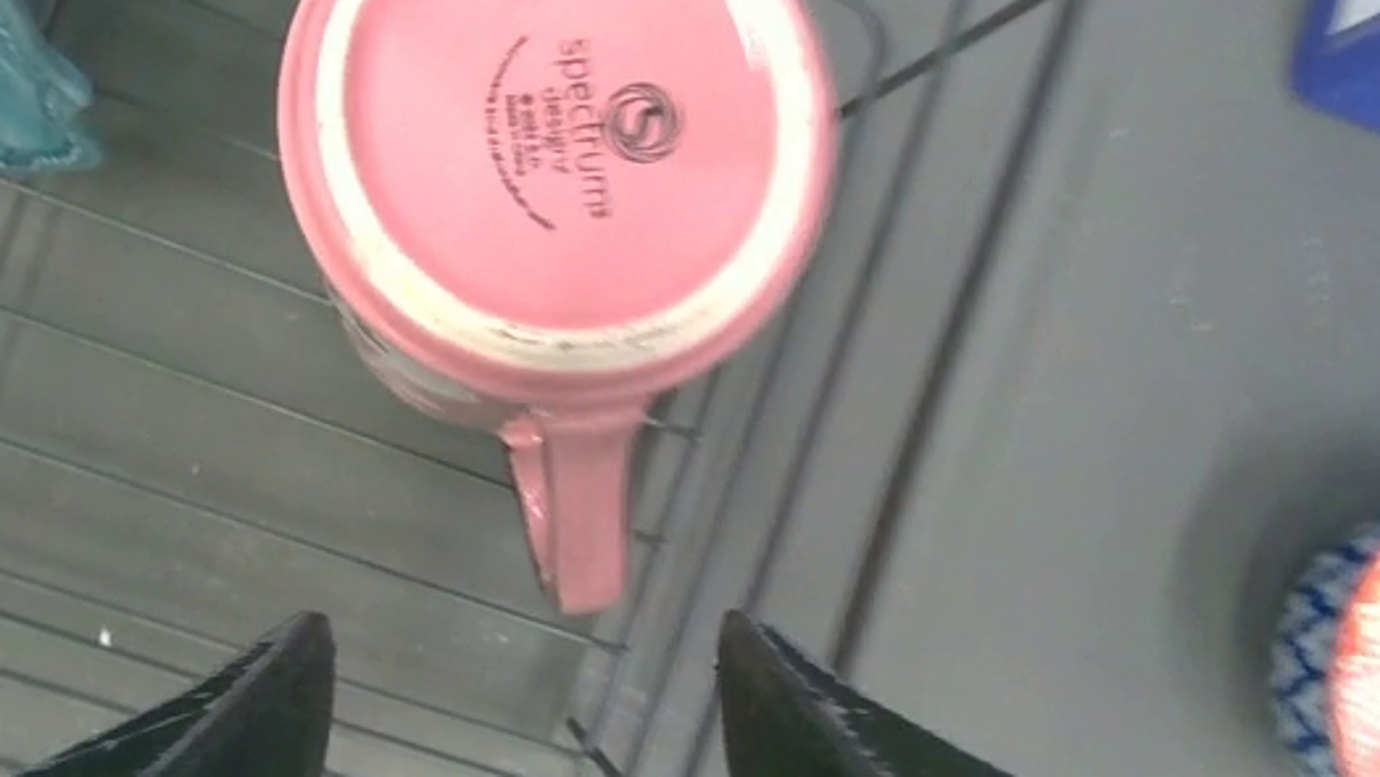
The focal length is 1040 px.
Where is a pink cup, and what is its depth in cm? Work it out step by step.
Position in the image: (559, 119)
Endpoints: (285, 56), (762, 320)
Size in pixels = √((762 − 285)² + (320 − 56)²) = 545 px
Real size ≈ 8.1 cm
Depth = focal length × real size ÷ size in pixels = 1040 × 8.1 ÷ 545 = 15.5 cm
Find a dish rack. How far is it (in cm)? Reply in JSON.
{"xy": [56, 435], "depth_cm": 27.3}
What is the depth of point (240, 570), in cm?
28.1
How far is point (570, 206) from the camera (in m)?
0.155
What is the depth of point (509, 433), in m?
0.181
